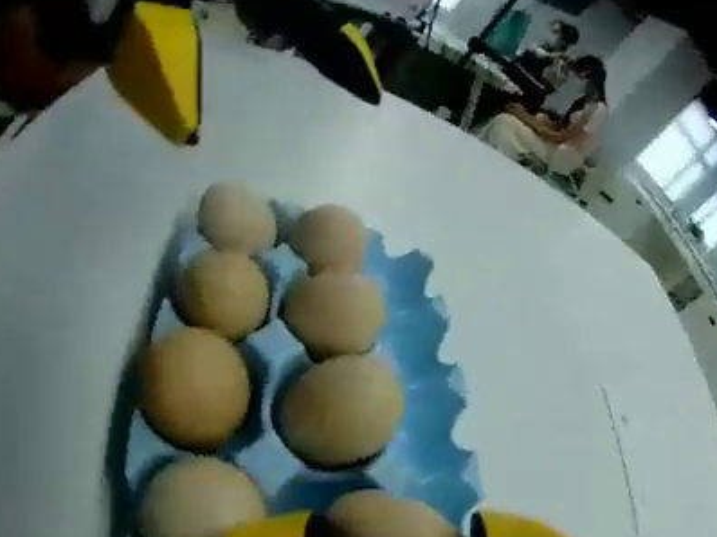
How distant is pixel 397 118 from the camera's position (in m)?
0.483

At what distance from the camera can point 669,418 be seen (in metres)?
0.355

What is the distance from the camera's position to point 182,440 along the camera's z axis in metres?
0.103

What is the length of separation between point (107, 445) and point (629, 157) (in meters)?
4.676

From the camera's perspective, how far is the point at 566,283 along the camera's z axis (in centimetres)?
40.8

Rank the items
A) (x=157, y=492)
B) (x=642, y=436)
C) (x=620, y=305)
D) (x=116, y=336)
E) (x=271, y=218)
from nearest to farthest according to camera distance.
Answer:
1. (x=157, y=492)
2. (x=116, y=336)
3. (x=271, y=218)
4. (x=642, y=436)
5. (x=620, y=305)

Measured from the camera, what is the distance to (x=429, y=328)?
0.671 feet

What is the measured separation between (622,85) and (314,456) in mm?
4292

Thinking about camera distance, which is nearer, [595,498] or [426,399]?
[426,399]

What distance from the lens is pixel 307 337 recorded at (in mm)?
152

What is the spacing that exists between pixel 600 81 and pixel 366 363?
227.8cm

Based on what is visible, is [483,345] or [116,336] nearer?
[116,336]

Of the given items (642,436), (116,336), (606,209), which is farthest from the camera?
(606,209)

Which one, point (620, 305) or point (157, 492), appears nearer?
point (157, 492)

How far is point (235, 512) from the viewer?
0.085 m

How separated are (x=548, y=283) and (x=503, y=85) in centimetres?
178.7

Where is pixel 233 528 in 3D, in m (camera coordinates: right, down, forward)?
(-0.037, 0.069, 0.082)

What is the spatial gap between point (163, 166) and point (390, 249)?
6.96 inches

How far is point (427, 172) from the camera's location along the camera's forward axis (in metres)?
0.407

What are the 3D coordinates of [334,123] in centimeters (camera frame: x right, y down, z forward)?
(-2.8, -15.6, 38.4)

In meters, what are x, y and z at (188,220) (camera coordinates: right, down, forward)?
(-0.103, -0.032, 0.214)

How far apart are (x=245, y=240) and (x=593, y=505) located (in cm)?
29.8

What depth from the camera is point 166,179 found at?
0.749 feet
